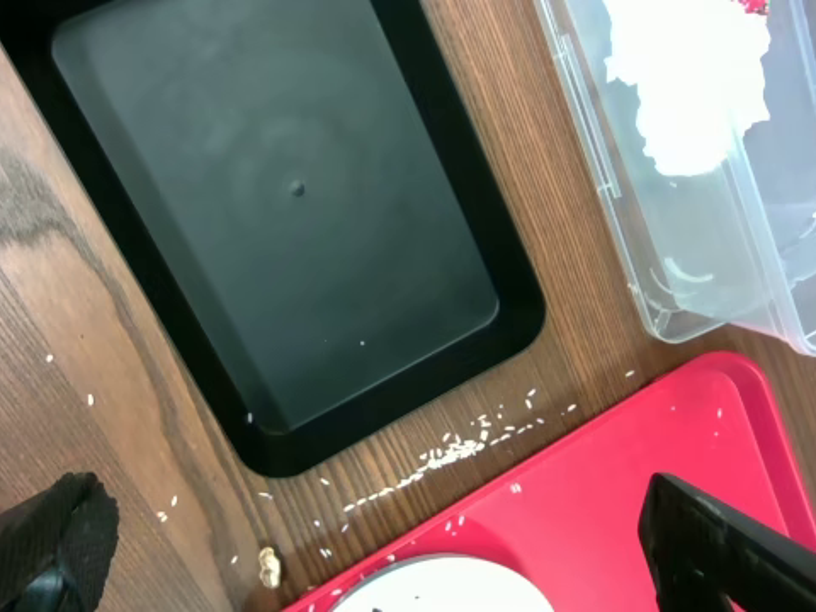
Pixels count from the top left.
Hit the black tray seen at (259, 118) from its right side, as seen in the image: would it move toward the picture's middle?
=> No
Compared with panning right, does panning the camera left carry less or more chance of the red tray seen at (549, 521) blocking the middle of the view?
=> Less
